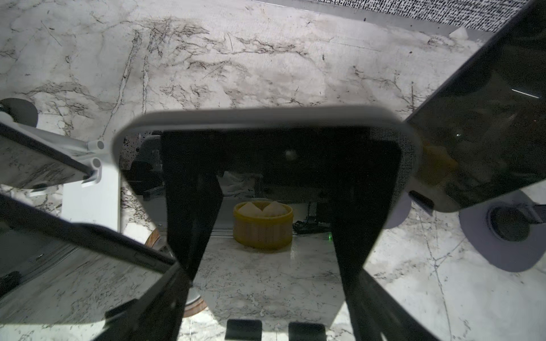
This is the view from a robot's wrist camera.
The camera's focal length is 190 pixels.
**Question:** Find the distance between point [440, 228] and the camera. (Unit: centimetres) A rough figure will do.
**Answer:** 20 cm

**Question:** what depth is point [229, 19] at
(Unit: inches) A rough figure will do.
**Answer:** 11 in

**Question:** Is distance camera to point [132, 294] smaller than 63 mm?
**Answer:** no

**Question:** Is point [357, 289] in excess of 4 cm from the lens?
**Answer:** yes

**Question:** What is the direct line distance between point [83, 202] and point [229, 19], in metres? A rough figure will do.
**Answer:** 0.29 m

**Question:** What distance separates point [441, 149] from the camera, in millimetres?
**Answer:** 124 mm

